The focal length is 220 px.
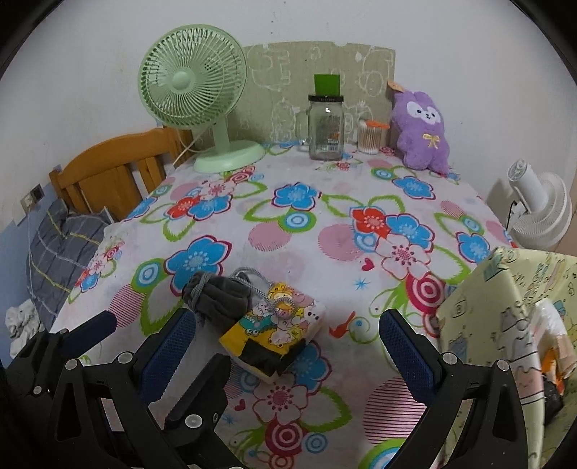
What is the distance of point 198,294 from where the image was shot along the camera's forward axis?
16.8cm

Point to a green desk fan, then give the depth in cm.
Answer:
[195, 94], 28.7 cm

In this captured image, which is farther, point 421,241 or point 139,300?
point 421,241

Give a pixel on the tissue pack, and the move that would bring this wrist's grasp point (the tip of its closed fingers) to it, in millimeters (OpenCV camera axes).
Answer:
(278, 325), offset (-7, 21, 28)

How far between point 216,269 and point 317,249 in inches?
4.45

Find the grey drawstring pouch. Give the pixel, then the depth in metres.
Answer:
[220, 294], 0.170 metres

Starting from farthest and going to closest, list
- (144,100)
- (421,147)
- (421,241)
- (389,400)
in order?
(421,147), (144,100), (421,241), (389,400)

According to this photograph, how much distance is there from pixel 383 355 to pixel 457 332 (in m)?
0.06

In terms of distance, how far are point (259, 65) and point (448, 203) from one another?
520 millimetres

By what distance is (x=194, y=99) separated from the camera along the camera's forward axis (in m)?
0.30

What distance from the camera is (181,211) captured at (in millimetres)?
332

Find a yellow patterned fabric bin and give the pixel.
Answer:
(480,325)

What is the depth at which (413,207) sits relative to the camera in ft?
0.98

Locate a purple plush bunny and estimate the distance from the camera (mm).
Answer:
(422, 132), 363 mm

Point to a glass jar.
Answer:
(326, 125)

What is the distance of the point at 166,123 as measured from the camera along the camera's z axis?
1.115ft

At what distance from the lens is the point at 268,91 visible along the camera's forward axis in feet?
1.51

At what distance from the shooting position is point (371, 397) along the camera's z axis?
12.9 centimetres

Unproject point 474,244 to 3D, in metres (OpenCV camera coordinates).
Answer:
(0.263, -0.004, 0.229)

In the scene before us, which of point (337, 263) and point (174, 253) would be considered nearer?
point (337, 263)

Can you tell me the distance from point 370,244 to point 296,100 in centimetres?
43.3

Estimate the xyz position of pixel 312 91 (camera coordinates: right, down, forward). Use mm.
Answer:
(63, -384, 450)

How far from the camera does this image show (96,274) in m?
0.24
